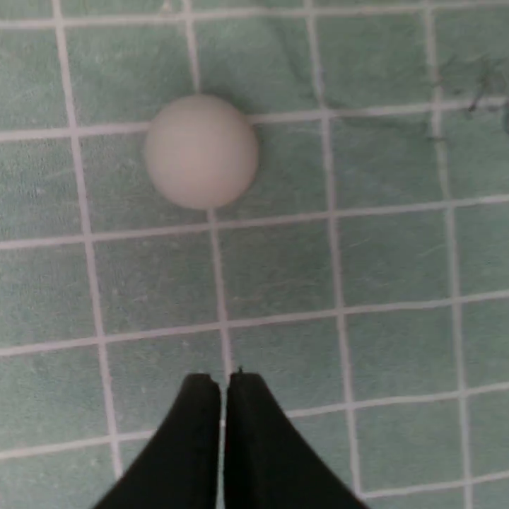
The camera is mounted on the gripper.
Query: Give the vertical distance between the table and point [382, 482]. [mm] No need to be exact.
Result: roughly 0 mm
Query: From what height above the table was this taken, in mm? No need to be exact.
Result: roughly 241 mm
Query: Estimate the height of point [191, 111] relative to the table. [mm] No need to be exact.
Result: roughly 19 mm
